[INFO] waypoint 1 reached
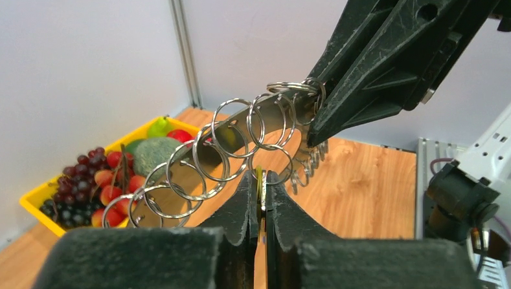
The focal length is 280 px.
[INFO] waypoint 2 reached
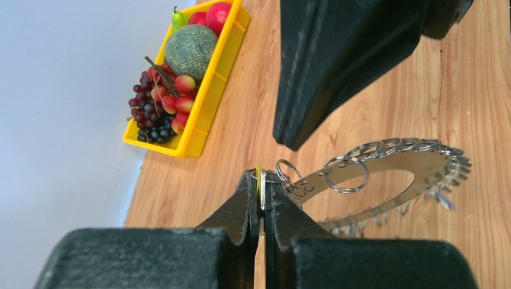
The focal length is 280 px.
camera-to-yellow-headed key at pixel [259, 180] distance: 0.13 m
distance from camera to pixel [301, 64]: 0.11 m
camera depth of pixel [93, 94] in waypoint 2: 0.65 m
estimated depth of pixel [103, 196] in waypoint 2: 0.67 m
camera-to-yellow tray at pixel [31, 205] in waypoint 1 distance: 0.55 m
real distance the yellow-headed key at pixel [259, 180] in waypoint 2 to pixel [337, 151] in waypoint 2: 0.30 m
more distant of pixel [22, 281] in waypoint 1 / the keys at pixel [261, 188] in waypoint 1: pixel [22, 281] in waypoint 1
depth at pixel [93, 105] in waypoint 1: 0.68 m
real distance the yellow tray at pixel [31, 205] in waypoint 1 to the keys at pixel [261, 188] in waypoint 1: 0.62 m
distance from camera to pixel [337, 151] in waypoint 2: 0.40 m
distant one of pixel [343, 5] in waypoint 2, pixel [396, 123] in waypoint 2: pixel [396, 123] in waypoint 2
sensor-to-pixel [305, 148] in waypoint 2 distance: 0.43 m
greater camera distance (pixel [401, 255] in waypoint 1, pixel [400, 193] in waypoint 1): pixel [400, 193] in waypoint 1
